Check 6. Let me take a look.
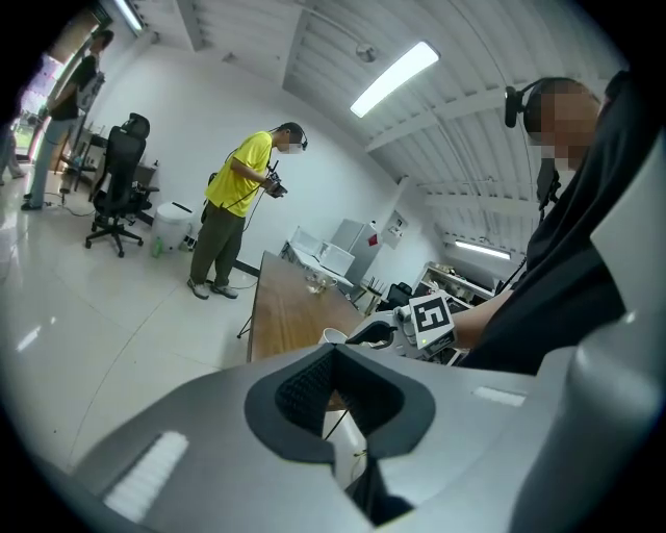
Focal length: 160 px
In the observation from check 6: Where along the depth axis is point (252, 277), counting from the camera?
about 2.22 meters
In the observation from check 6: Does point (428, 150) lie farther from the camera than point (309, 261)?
yes
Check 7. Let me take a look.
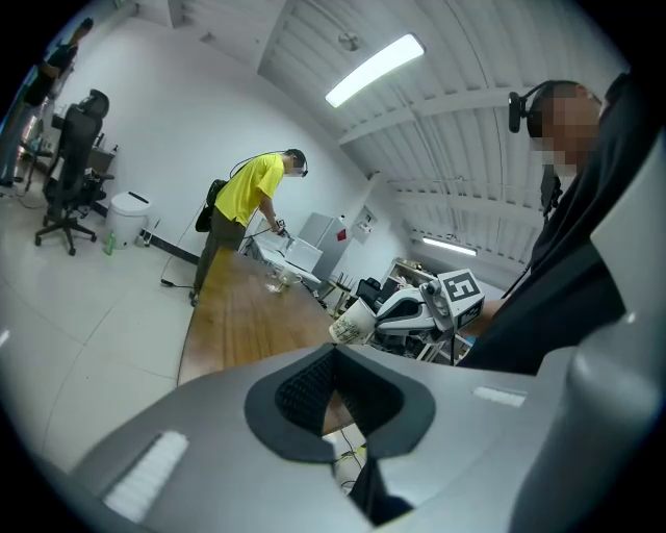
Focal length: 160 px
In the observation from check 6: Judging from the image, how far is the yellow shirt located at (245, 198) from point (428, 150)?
about 2.47 meters
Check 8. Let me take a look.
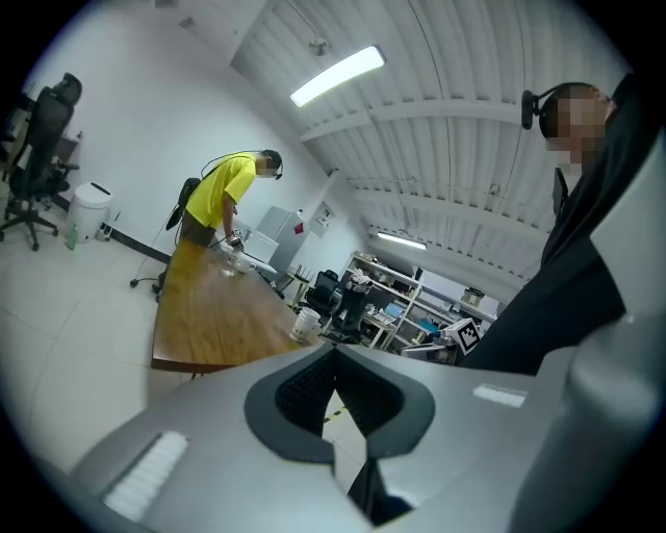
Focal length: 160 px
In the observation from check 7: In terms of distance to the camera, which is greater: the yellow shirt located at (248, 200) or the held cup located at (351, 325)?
the yellow shirt
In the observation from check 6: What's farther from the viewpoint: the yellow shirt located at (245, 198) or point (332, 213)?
point (332, 213)
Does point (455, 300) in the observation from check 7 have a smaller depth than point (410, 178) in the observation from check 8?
yes
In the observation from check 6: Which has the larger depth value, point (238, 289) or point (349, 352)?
point (238, 289)
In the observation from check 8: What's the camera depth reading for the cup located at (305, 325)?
about 0.53 meters
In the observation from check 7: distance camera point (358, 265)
about 3.11 meters
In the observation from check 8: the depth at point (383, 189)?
about 2.82 meters
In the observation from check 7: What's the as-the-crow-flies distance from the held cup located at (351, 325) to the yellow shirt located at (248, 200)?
about 1.24 meters
